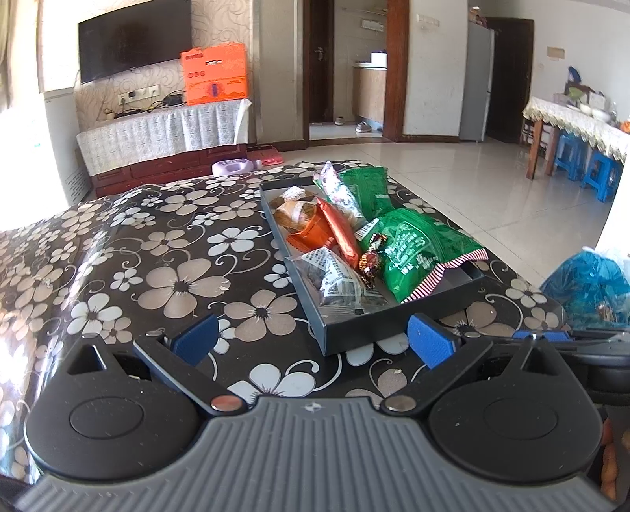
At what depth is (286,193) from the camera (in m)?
0.438

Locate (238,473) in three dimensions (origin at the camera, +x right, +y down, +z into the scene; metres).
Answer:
(-0.013, 0.039, 0.039)

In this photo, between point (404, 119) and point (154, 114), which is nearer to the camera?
point (154, 114)

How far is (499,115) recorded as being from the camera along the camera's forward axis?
3041 mm

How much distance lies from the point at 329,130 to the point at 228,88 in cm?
155.5

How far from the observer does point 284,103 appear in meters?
2.122

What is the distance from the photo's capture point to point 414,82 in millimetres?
2363

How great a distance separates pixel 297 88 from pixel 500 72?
275.6 centimetres

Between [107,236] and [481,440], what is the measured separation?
1.637ft

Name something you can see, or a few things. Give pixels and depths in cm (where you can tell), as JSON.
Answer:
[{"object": "small wrapped candy", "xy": [370, 259], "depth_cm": 28.2}, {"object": "flowered table", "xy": [173, 252], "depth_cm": 36.2}, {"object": "orange box", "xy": [214, 75], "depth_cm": 151.5}, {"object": "dark tray", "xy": [370, 329], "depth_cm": 23.1}, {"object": "blue plastic bag", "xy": [591, 284]}, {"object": "clear packet", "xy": [335, 279]}]

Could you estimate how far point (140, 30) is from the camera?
137.5 cm

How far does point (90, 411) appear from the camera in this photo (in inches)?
1.72

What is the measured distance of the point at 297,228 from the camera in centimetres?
36.1

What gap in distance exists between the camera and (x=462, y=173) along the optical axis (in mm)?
2004

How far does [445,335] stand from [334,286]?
0.147 meters

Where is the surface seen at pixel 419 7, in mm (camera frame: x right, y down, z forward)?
(975, -2231, 1914)

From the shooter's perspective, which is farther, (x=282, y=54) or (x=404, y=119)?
(x=404, y=119)

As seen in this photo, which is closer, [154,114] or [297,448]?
[297,448]
